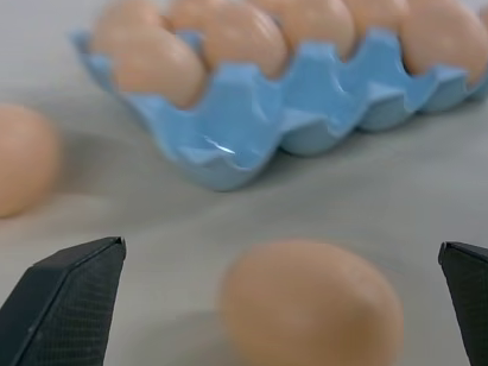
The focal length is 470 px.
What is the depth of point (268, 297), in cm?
12.6
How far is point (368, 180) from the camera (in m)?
0.206
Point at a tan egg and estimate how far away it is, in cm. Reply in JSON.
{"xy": [311, 314], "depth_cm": 12.1}
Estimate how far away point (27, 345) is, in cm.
6.1
